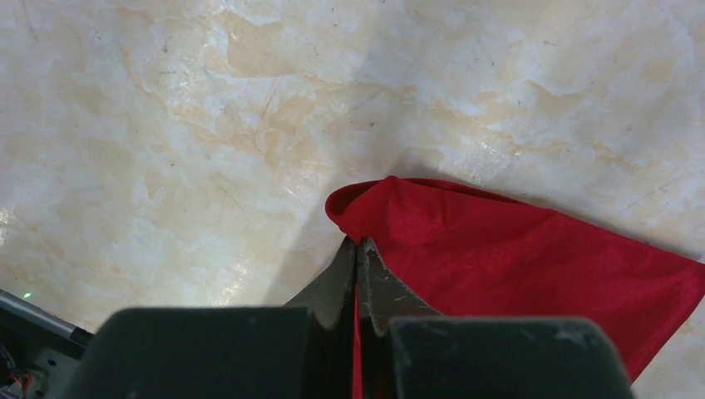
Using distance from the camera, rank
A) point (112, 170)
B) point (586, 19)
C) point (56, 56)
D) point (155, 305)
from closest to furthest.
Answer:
point (586, 19) < point (56, 56) < point (112, 170) < point (155, 305)

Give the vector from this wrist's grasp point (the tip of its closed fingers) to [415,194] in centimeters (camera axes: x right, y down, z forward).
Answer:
(3.1, -2.2, 4.6)

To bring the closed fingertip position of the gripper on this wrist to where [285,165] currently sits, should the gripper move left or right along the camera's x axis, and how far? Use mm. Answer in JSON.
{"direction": "left", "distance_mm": 40}

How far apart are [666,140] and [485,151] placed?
0.089 meters

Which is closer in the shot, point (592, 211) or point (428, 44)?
point (428, 44)

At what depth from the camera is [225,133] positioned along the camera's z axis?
19.4 cm

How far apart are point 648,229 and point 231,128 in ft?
0.777

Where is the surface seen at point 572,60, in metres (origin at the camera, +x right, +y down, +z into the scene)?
(0.101, -0.066, 0.168)

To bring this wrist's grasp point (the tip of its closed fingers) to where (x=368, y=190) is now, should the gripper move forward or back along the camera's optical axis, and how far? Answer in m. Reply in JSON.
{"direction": "forward", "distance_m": 0.047}

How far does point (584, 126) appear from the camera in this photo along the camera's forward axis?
0.179m

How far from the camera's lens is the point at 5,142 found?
20.6 cm

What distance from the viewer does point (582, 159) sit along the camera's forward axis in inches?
7.31

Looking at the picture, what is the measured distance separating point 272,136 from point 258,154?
13 millimetres

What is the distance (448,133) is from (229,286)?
6.62 inches

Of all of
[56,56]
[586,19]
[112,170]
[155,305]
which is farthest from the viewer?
[155,305]

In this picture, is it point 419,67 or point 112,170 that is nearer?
point 419,67

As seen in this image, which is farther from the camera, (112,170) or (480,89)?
(112,170)

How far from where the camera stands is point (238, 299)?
0.240m

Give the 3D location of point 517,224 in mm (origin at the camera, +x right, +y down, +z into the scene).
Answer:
(89, 14, 199)

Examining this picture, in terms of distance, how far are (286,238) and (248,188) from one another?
38mm

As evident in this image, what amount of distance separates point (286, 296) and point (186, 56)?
0.152m

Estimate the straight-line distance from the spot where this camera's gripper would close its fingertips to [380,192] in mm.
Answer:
54

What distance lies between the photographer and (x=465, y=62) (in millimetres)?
171

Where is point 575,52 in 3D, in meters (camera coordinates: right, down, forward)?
(0.102, -0.069, 0.166)

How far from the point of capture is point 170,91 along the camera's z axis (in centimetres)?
18.7

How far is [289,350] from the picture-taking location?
3.1 centimetres

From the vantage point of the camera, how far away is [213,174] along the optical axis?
0.204 m
